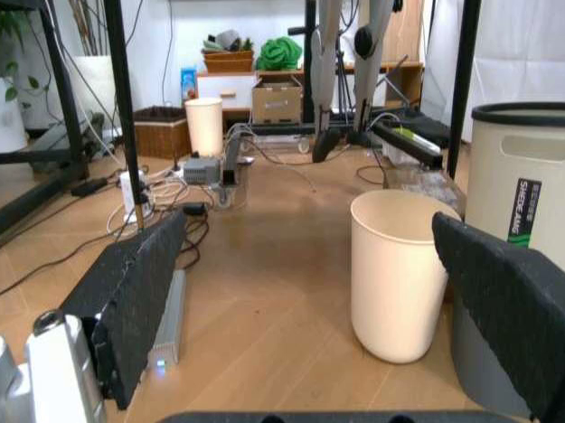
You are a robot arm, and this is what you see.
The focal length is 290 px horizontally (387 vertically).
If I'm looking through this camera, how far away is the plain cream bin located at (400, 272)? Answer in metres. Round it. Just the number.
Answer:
0.6
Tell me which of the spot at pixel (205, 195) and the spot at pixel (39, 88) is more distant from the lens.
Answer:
spot at pixel (39, 88)
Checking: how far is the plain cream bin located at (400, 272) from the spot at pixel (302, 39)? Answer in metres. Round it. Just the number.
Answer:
2.3
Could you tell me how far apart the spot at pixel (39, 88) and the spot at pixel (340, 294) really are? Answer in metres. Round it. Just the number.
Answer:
2.9
